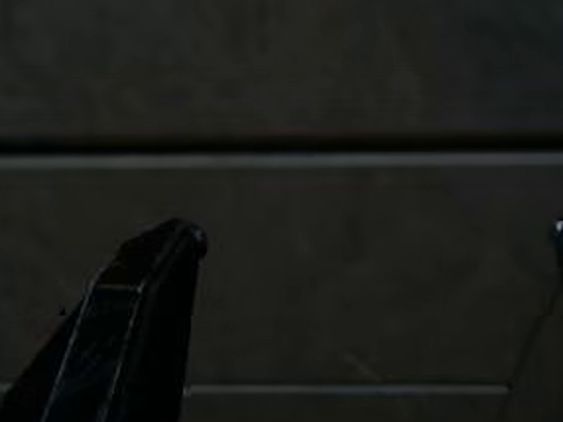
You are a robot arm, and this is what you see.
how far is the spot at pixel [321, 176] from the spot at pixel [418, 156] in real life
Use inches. 1.6 inches
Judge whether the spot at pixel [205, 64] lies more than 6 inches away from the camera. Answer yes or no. Yes
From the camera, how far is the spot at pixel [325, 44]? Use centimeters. 27.2 centimeters
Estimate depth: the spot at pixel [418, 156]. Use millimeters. 316 millimeters
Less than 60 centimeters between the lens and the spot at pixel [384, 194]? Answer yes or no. Yes
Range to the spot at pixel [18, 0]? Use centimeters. 25.9 centimeters
